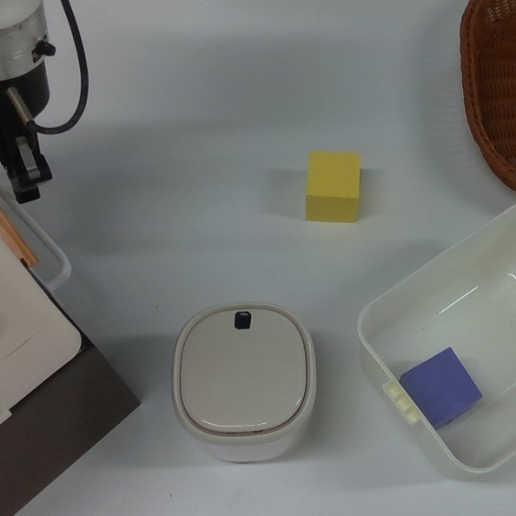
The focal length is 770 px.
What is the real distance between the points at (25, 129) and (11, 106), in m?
0.03
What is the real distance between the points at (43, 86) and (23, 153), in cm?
6.1
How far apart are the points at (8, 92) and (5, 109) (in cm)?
1.4
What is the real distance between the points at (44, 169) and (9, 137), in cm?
3.9
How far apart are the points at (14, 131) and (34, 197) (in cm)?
11.7
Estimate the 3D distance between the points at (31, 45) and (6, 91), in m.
0.05
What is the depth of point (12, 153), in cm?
65.5
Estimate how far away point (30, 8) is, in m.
0.56
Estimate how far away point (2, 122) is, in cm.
62.7
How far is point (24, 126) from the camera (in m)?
0.64
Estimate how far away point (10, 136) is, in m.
0.64
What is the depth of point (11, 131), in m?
0.64
